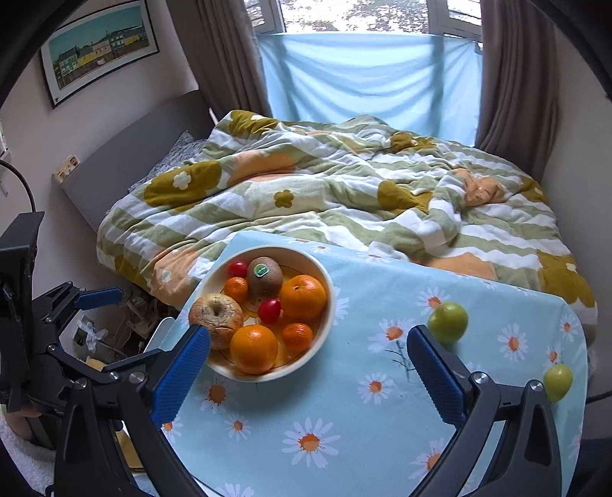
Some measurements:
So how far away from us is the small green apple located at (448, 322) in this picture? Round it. 9 inches.
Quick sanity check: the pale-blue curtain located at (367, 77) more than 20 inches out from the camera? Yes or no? Yes.
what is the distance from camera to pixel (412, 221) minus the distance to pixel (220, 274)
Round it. 7 inches.
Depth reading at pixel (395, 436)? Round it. 8 inches.
